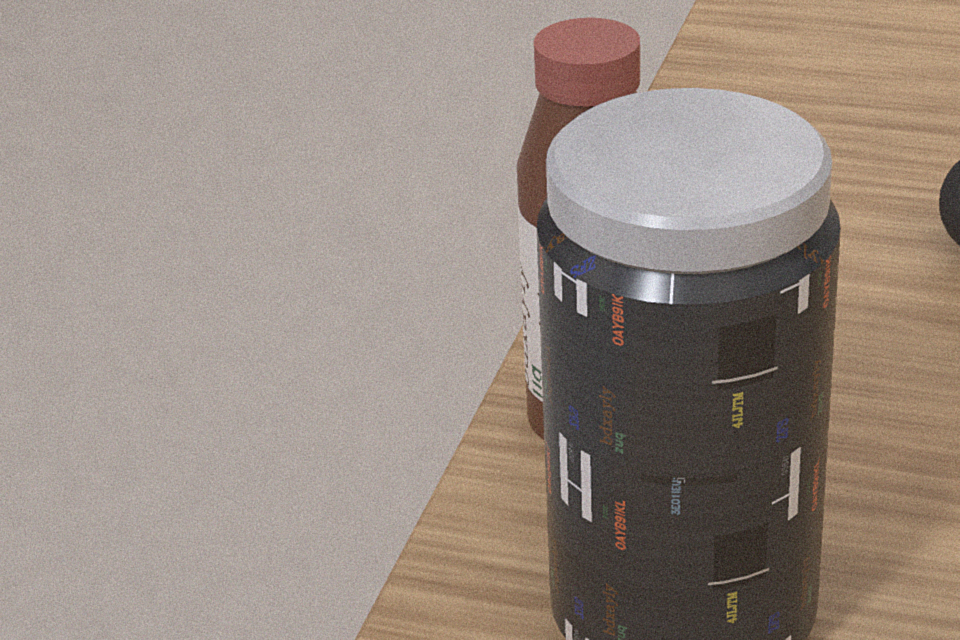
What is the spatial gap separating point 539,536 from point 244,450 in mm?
1358

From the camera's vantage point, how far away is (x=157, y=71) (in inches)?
103.01

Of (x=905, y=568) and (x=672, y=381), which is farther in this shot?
(x=905, y=568)

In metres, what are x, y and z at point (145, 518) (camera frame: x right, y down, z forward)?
(-0.307, 0.182, 1.844)

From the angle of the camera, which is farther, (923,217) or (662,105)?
(923,217)

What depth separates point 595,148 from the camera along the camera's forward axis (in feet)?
1.57

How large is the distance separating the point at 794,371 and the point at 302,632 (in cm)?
127.2

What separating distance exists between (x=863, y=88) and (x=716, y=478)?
0.37 metres

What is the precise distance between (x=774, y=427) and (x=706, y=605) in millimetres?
54

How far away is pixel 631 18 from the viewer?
2.68 metres

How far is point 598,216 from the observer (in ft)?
1.50

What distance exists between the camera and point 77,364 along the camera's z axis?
2059 millimetres

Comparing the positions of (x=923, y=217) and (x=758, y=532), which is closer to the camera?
(x=758, y=532)

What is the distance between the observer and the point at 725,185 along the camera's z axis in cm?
46.3

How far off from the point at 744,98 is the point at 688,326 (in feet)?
0.23

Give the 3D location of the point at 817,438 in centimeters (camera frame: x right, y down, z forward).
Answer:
(8.4, 3.0, 50.1)

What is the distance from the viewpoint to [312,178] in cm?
236.0

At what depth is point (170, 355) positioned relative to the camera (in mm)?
2065

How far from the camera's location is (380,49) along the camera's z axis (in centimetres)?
263.9

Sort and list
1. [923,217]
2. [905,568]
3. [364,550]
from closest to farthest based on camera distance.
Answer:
[905,568], [923,217], [364,550]

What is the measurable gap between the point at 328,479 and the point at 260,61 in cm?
90.4

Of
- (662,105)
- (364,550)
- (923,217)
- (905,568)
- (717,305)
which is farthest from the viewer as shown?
(364,550)

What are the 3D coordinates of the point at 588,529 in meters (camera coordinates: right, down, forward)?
(0.027, 0.053, 0.509)
